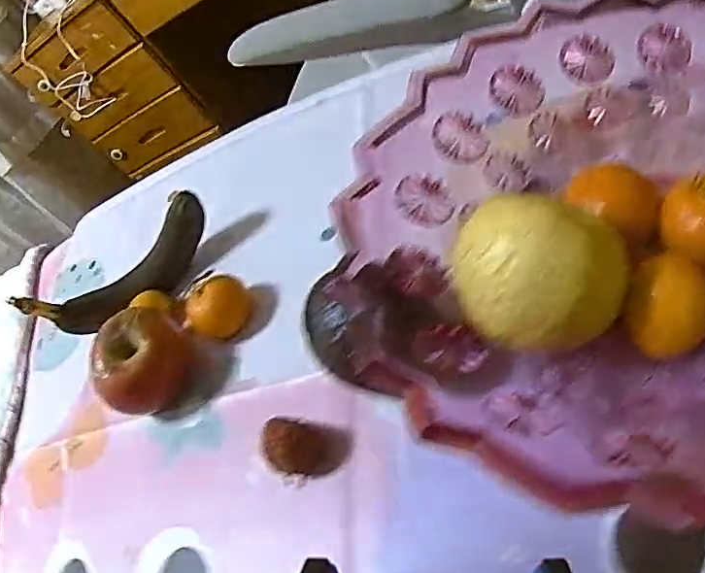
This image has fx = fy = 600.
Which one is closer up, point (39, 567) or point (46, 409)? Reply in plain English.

The nearer to the camera, of point (39, 567) and point (46, 409), is point (39, 567).

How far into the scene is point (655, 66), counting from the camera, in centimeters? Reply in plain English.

In camera coordinates, point (655, 66) has a depth of 27.9 cm.

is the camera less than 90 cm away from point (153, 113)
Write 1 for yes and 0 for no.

0

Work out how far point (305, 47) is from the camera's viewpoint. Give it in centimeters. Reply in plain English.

Along the camera's viewing axis, point (305, 47) is 51.6 cm out.

